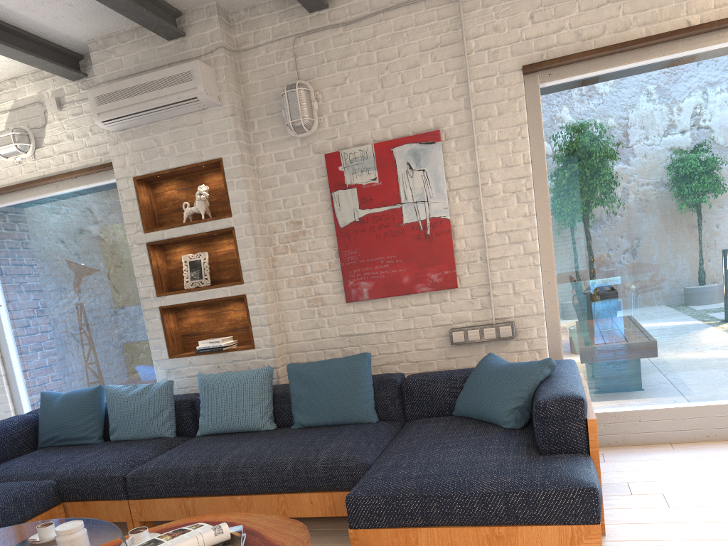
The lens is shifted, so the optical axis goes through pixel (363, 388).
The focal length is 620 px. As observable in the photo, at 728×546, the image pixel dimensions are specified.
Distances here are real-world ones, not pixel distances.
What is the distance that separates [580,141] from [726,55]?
0.83m

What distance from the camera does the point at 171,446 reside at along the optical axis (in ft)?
12.9

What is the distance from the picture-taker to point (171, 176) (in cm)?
427

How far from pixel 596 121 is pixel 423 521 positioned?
2.62m

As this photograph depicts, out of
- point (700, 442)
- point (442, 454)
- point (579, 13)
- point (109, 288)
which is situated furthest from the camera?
point (109, 288)

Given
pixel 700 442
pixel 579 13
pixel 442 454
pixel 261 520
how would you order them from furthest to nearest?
pixel 700 442, pixel 579 13, pixel 442 454, pixel 261 520

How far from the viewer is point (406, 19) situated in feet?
12.1

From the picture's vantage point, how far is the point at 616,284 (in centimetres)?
376

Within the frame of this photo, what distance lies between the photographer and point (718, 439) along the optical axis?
372 centimetres

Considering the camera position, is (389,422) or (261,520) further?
(389,422)

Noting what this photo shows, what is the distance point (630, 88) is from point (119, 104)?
3.08 m

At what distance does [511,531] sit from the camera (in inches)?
94.7

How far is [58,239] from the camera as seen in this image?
478cm

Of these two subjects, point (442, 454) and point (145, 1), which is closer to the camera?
point (442, 454)

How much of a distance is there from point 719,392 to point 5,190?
5.15m

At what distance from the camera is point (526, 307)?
12.6 feet

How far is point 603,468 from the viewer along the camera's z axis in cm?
355

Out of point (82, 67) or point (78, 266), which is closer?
point (82, 67)

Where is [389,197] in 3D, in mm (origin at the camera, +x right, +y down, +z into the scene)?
(159, -1202, 3894)

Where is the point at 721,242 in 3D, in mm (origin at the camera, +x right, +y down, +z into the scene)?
(2053, -840, 3556)

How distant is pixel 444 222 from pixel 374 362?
1020 mm

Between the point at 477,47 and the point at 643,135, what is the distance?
3.55 feet

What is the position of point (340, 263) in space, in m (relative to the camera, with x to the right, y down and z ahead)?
(-0.15, -0.82, 4.07)
